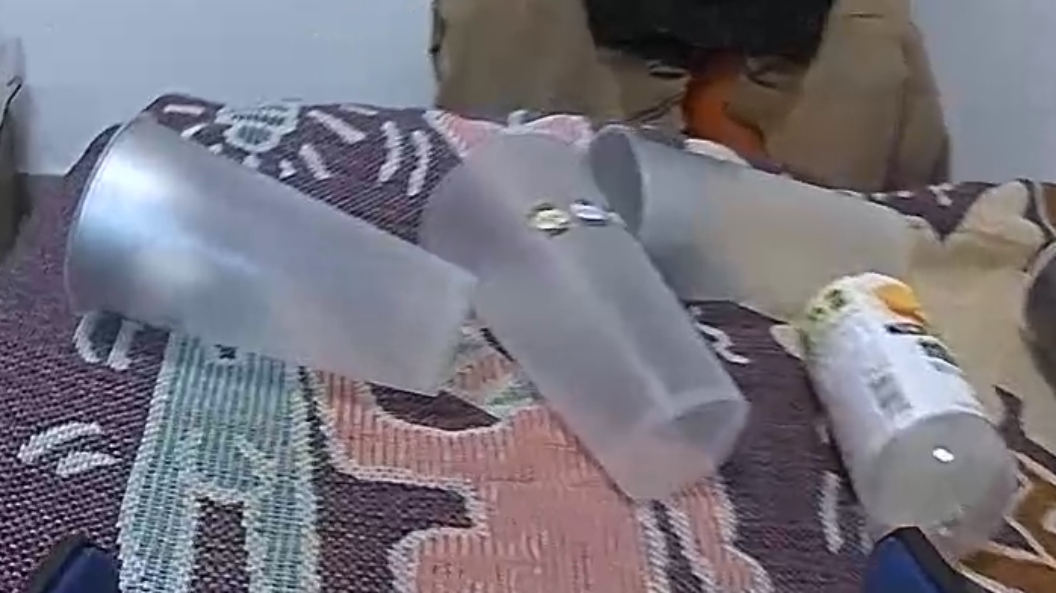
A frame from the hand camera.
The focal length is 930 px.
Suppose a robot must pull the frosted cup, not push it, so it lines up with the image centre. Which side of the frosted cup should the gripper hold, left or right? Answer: Right
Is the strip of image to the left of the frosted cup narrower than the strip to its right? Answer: Yes
